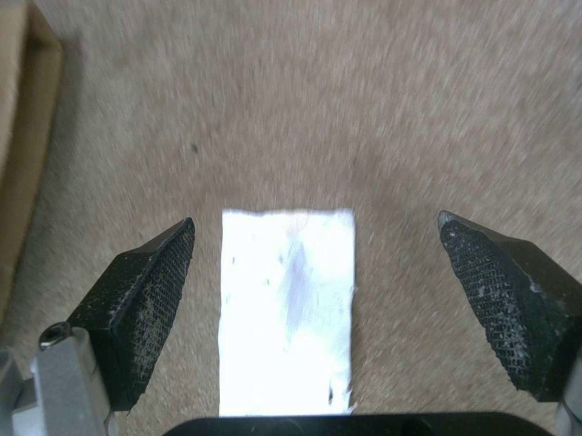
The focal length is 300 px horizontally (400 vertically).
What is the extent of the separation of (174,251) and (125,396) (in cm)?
3.7

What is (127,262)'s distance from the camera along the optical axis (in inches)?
3.58

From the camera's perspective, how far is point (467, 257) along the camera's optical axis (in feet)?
0.334

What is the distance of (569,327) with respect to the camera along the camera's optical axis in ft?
0.224

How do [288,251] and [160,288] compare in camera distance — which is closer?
[160,288]

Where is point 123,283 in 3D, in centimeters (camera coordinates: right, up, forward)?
(-4.8, -1.4, 8.3)

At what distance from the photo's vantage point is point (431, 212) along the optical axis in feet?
0.727

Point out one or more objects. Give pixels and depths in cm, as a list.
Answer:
- tissue (288, 302): 21.9 cm

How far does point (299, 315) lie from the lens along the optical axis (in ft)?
0.717

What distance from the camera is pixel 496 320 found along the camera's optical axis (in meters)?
0.088

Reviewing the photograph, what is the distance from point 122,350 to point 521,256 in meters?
0.112

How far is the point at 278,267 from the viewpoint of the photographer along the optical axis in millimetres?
223

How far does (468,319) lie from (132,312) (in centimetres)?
21.1

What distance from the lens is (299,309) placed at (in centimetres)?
21.9

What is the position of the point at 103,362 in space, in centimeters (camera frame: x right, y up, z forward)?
(-4.8, -2.8, 7.4)

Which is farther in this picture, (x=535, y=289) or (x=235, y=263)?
(x=235, y=263)

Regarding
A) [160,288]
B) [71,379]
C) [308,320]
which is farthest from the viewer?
[308,320]

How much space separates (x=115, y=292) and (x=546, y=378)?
11.4cm
